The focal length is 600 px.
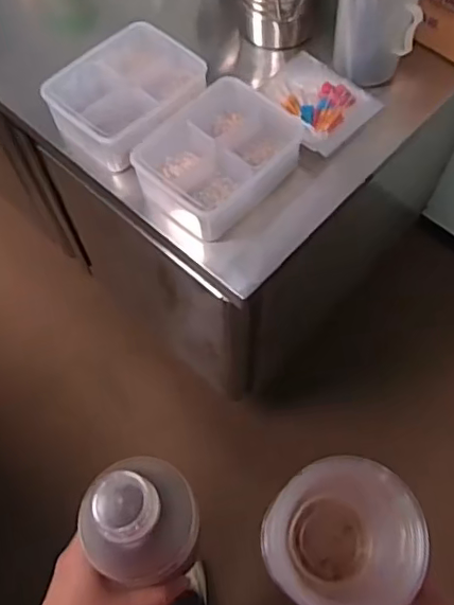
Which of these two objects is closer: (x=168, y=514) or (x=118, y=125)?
(x=168, y=514)

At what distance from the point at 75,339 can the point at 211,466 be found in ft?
1.479

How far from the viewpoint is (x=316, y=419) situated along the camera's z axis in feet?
4.757

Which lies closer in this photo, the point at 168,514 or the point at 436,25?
the point at 168,514

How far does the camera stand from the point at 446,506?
4.485ft

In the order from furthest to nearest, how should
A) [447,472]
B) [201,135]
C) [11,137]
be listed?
[447,472] > [11,137] > [201,135]

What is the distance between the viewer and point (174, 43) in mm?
959

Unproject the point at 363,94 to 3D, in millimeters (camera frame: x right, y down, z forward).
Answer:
(224, -341, 956)

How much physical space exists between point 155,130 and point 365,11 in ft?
1.230

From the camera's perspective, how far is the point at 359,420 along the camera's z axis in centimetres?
144.0

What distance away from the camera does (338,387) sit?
4.749ft

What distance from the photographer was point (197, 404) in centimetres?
148.0

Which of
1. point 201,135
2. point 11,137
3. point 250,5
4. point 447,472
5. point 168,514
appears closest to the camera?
point 168,514

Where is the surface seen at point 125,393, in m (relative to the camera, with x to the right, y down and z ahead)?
(-0.248, 0.223, 1.482)

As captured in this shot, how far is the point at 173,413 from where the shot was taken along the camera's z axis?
1.481 meters

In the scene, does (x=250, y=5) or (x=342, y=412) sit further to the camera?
(x=342, y=412)

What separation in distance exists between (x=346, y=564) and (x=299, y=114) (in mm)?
708

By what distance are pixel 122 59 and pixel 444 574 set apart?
1.241 m

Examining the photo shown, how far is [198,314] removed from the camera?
1130 millimetres

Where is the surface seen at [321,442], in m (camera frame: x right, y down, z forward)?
(0.229, 0.337, 1.447)

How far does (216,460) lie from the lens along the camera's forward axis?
57.76 inches

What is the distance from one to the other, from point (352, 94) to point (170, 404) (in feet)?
2.835

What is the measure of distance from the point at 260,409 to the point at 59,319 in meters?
0.532
